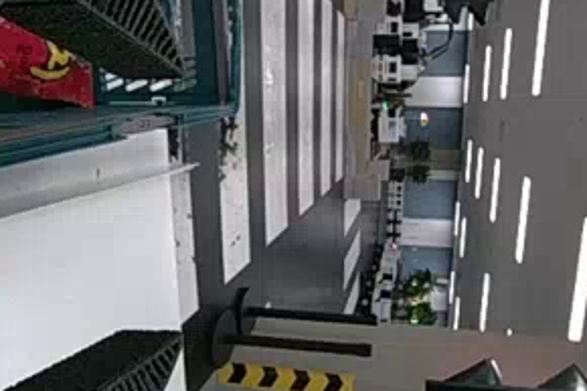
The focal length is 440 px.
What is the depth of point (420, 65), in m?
9.615
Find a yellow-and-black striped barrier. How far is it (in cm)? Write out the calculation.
Location: (274, 379)
Edges: (219, 372), (354, 388)
Apparent span = sqrt((354 - 219)^2 + (388 - 372)^2) = 136 px
True span: about 78.7 cm
Distance from the camera = focal length * true span / apparent span = 440 * 78.7 / 136 = 254.6 cm
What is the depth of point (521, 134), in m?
6.652
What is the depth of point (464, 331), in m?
3.072
